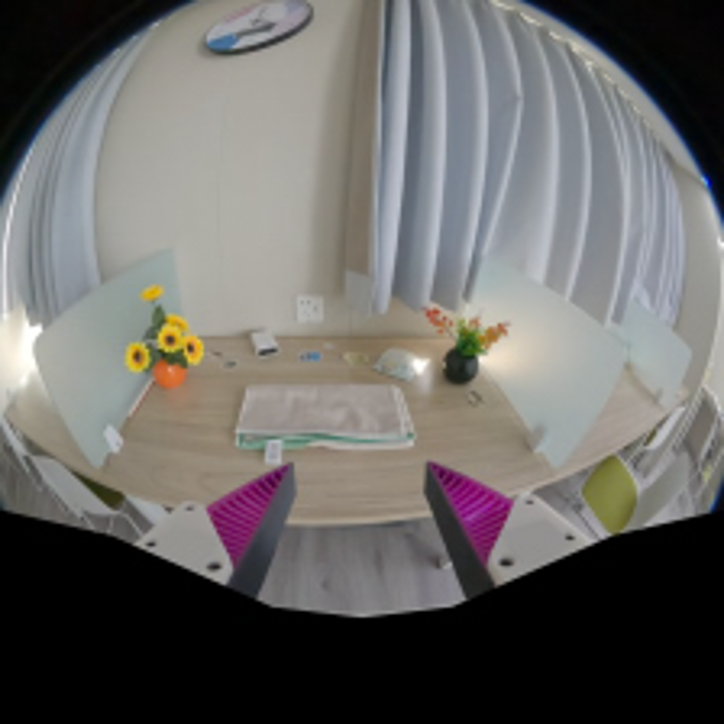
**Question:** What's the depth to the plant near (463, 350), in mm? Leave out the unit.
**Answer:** 722

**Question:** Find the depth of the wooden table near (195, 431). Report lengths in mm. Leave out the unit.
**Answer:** 528

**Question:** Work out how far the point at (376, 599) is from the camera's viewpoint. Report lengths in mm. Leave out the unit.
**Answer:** 849

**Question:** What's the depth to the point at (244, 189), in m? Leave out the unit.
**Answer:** 0.633

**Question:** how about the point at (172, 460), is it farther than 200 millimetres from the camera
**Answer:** Yes.

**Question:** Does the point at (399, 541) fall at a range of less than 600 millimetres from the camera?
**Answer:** No.

